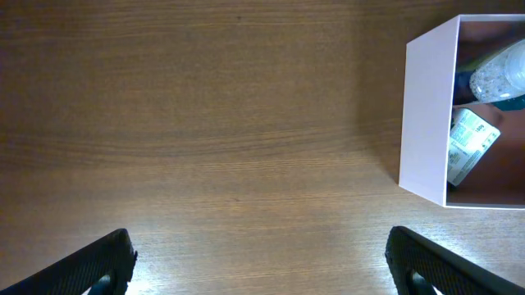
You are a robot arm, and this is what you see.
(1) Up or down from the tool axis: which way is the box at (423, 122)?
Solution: Down.
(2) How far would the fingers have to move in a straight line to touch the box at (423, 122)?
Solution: 285 mm.
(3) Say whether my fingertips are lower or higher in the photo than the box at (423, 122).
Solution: Lower.
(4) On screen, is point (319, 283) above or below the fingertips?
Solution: Below.
